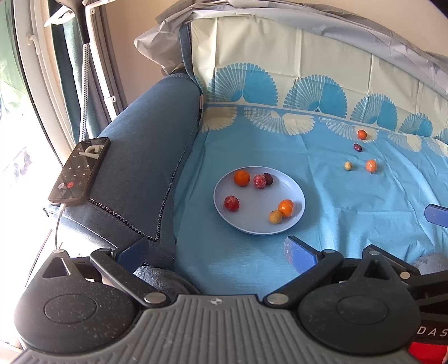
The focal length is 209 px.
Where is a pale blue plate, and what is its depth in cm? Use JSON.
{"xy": [259, 228], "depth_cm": 40.2}
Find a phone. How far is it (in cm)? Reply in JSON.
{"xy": [80, 171], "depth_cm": 28.9}
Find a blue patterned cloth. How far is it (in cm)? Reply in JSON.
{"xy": [322, 196], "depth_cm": 45.8}
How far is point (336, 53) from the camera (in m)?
0.57
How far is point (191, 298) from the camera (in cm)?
6.0
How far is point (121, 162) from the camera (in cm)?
33.3
